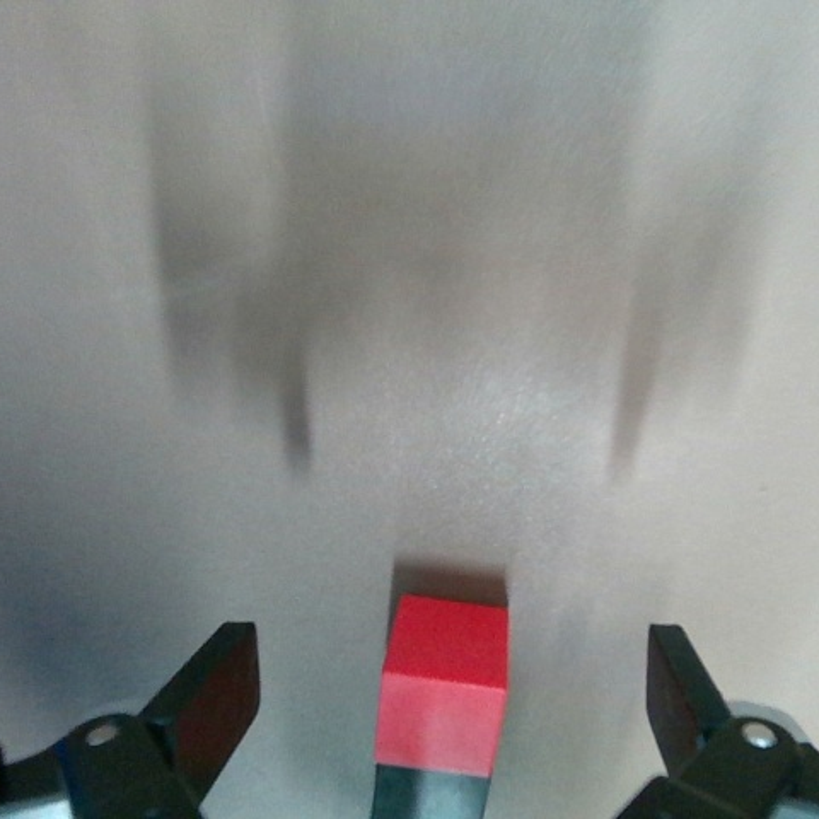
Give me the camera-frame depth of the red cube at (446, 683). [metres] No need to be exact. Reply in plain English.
The camera's distance to the red cube at (446, 683) comes out to 0.17m.
